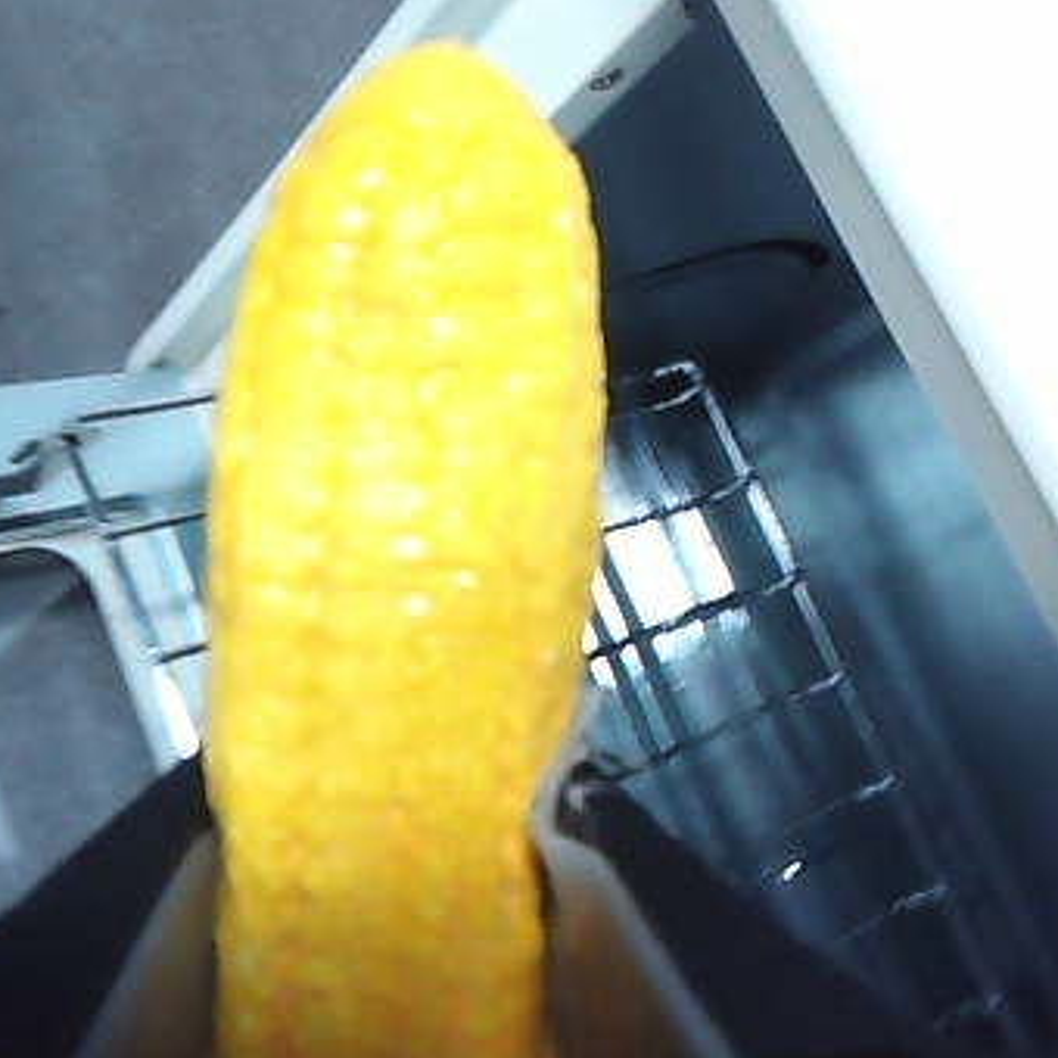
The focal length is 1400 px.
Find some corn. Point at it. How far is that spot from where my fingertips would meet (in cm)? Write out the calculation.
Where the fingertips would meet: at (384, 782), depth ≈ 13.4 cm
Corn: at (412, 390), depth ≈ 10.5 cm
Forward = object depth − fingertip depth = 10.5 − 13.4 = -2.9 cm
Right of the fingertips ≈ 0.2 cm
Down from the fingertips ≈ -3.5 cm
Distance = √(forward² + right² + down²) = √((-2.9)² + 0.2² + (-3.5)²) = 4.5 cm
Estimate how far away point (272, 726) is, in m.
0.11
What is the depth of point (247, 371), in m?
0.11
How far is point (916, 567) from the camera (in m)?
0.39
